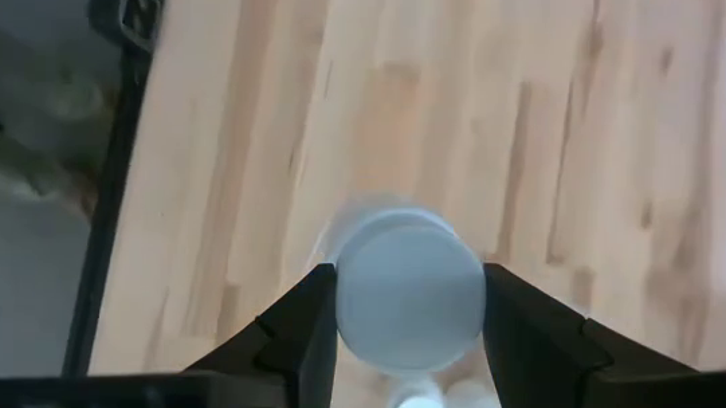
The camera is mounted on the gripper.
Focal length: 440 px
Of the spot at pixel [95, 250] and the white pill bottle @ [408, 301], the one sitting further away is the spot at pixel [95, 250].
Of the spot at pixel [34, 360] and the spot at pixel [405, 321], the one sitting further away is the spot at pixel [34, 360].
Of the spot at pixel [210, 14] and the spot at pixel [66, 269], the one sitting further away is the spot at pixel [66, 269].
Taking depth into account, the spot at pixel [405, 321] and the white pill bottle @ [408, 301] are 5 mm apart.
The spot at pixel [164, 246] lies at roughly 370 mm from the camera.
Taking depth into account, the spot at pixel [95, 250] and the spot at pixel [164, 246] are 56 mm apart.
